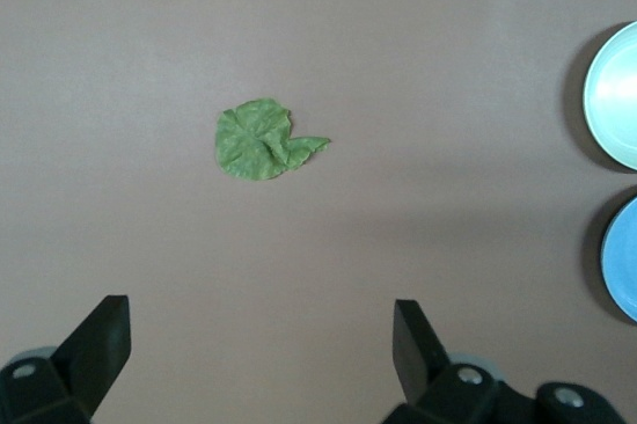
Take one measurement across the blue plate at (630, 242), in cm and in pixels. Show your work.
Actual size ≈ 15.1 cm
Edge pixels: (629, 202), (629, 315)
Apparent size = 315 - 202 = 113 px
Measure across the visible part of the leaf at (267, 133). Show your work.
Actual size ≈ 10.2 cm
Edge pixels: (254, 100), (282, 173)
Apparent size = √((282 - 254)² + (173 - 100)²) = 78 px
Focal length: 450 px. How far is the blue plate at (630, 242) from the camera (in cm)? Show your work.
Depth = focal length · actual size / apparent size = 450 · 15.1 / 113 = 60.1 cm
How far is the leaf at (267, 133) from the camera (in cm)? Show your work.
Depth = focal length · actual size / apparent size = 450 · 10.2 / 78 = 58.8 cm
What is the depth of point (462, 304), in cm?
60.5
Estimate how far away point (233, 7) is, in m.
0.588
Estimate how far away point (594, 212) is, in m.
0.593
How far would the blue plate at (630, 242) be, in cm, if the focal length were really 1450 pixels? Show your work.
Depth = focal length · actual size / apparent size = 1450 · 15.1 / 113 = 193.8 cm
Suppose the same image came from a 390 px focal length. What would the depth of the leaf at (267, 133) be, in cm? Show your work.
Depth = focal length · actual size / apparent size = 390 · 10.2 / 78 = 51.0 cm
